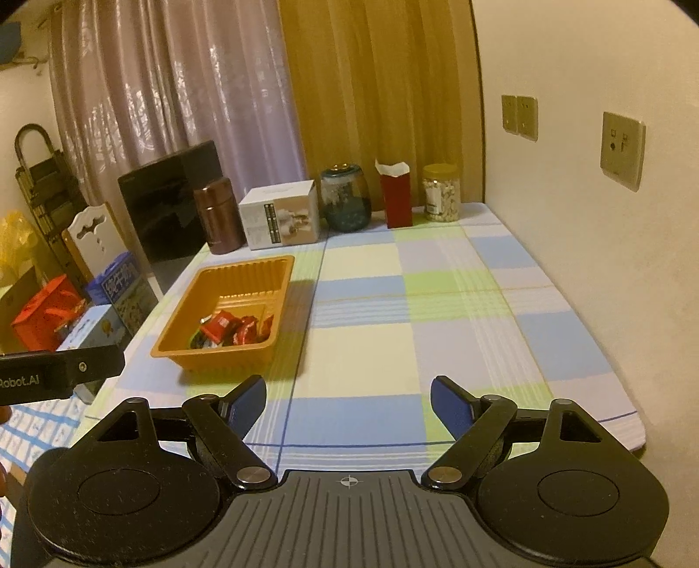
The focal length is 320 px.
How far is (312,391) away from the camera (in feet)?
1.423

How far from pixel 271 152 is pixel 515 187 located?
1.365 metres

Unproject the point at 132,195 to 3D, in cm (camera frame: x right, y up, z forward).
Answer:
(-78.8, 38.9, 96.4)

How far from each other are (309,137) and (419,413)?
746mm

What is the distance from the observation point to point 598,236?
378mm

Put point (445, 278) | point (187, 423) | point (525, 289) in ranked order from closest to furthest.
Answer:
point (187, 423), point (525, 289), point (445, 278)

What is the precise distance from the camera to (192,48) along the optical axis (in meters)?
1.233

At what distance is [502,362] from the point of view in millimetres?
416

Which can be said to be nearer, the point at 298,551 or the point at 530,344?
the point at 298,551

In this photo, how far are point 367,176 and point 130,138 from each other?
164.5 cm

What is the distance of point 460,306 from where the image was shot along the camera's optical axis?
0.530m

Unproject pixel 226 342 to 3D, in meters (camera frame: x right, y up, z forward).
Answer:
(-0.200, -0.067, 0.513)

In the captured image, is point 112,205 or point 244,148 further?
point 112,205

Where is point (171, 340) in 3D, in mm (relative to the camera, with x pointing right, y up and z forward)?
(-292, -64, 485)

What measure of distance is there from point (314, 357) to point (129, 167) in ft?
6.397

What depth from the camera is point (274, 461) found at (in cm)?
34.8

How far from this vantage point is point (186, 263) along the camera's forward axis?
1.120 meters

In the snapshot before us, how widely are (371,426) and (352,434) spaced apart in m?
0.026

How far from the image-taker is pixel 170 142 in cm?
149.7

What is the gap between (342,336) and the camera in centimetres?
51.8

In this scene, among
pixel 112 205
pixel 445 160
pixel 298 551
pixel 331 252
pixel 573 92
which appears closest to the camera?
pixel 298 551

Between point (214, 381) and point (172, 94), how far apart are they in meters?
1.750

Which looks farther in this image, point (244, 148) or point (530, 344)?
point (244, 148)
